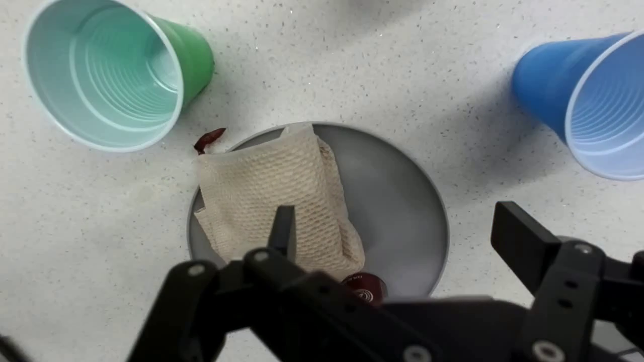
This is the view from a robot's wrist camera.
<question>Say how far the point at (472, 319) is from the gray plate @ (403, 225). [millimeters]</question>
<answer>293</answer>
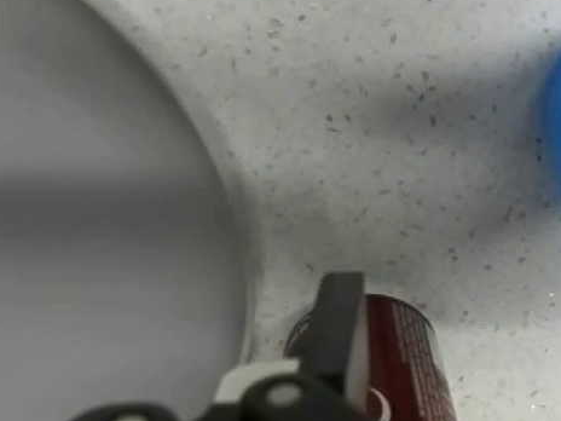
<question>Say how far the point at (393, 393) is from the red soda can @ (408, 370). [millimeters]</question>
<answer>15</answer>
